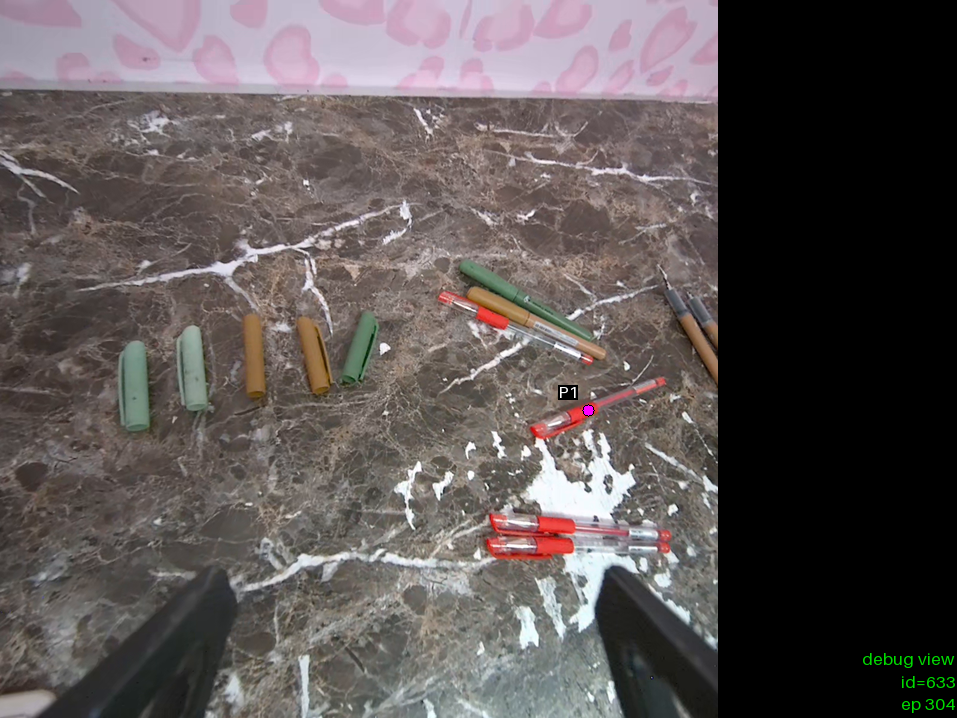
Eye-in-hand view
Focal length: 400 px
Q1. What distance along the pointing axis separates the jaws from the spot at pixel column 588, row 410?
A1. Approximately 22.3 cm.

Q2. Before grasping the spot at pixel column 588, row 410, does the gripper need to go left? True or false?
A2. False.

